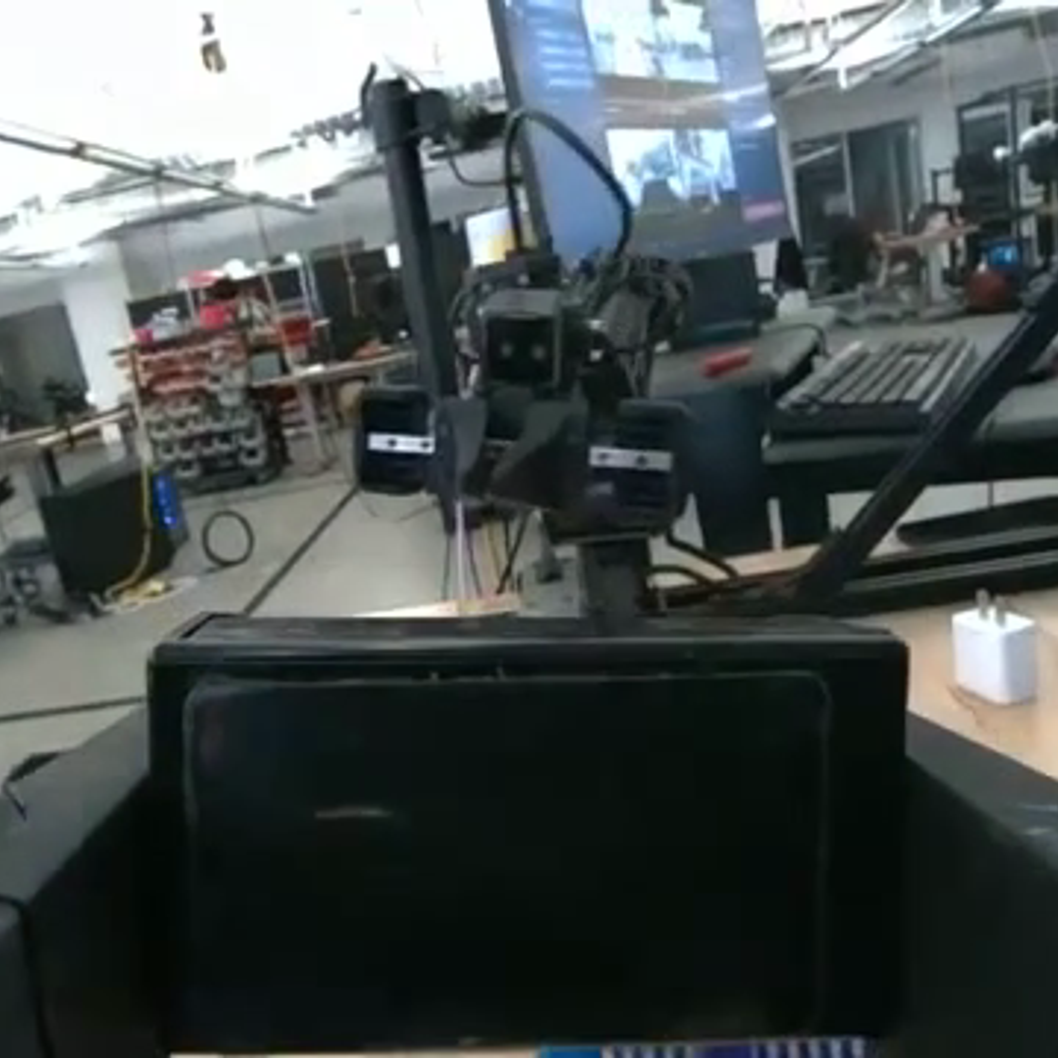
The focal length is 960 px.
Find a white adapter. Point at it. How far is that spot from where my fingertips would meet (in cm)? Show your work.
Where the fingertips would meet: pixel (508, 704), depth ≈ 11.0 cm
White adapter: pixel (994, 636), depth ≈ 53.2 cm
Ahead = object depth - fingertip depth = 53.2 - 11.0 = 42.2 cm
Right of the fingertips ≈ 31.3 cm
Down from the fingertips ≈ 3.6 cm
Distance = √(ahead² + right² + down²) = √(42.2² + 31.3² + 3.6²) = 52.7 cm
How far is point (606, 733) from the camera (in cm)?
7.6
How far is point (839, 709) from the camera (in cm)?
7.7
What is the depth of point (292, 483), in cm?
506.4
